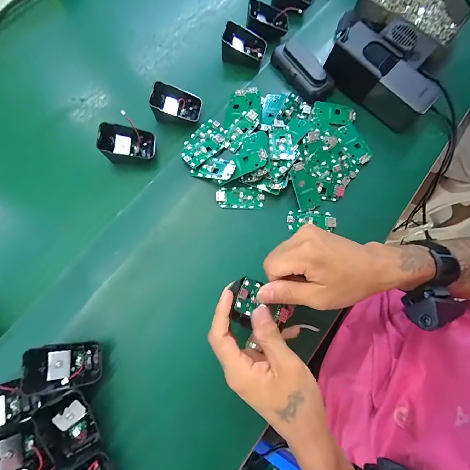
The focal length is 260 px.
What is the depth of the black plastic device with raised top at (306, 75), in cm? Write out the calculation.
Endpoints: (278, 45), (326, 99)
Physical size: about 10.9 cm
Size in the image = sqrt((326 - 278)^2 + (99 - 45)^2) = 72 px
Distance = focal length * physical size / size in the image = 260 * 10.9 / 72 = 39.4 cm
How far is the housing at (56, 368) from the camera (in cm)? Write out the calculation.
Endpoints: (22, 372), (102, 363)
Physical size: about 8.4 cm
Size in the image = sqrt((102 - 22)^2 + (372 - 363)^2) = 81 px
Distance = focal length * physical size / size in the image = 260 * 8.4 / 81 = 27.0 cm
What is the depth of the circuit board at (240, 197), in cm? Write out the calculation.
Endpoints: (215, 197), (264, 197)
Physical size: about 6.7 cm
Size in the image = 264 - 215 = 49 px
Distance = focal length * physical size / size in the image = 260 * 6.7 / 49 = 35.6 cm
